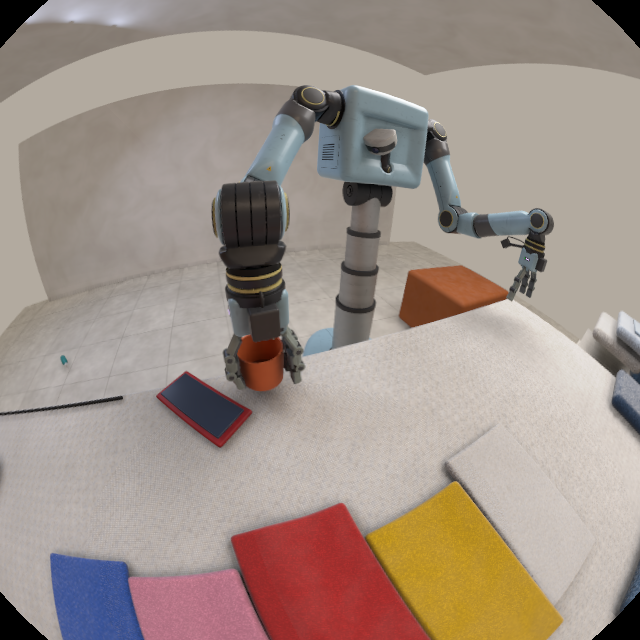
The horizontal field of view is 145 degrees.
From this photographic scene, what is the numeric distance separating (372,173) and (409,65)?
2.696 meters

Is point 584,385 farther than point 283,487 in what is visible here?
Yes

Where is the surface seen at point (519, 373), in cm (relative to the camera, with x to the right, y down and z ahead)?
(44.1, 11.8, 43.0)

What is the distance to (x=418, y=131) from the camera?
0.601 metres

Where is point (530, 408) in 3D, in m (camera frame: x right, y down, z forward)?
(0.405, 0.170, 0.347)

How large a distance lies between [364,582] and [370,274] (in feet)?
2.766

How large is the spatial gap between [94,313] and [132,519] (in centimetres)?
263.7

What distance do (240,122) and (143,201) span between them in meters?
1.399

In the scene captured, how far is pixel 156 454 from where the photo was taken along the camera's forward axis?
269 millimetres

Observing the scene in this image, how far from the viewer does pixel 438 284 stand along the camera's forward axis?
1.552 m

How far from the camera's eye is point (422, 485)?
0.852 feet

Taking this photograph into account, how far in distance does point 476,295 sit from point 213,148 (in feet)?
9.525

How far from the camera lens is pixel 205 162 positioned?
2.227 meters

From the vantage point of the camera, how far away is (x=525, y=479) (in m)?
0.225

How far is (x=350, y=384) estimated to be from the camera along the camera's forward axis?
0.415m

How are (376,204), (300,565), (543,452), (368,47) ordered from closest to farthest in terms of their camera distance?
1. (300,565)
2. (543,452)
3. (376,204)
4. (368,47)

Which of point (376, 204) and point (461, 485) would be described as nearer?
point (461, 485)

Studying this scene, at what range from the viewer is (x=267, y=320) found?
0.840 ft

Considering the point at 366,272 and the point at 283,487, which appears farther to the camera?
the point at 366,272

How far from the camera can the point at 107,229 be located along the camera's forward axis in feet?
6.793

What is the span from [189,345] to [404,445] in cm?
160.8

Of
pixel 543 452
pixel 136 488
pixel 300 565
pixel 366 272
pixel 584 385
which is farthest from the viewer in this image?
pixel 366 272

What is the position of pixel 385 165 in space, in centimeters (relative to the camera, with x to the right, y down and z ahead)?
(19.6, -46.1, 64.1)
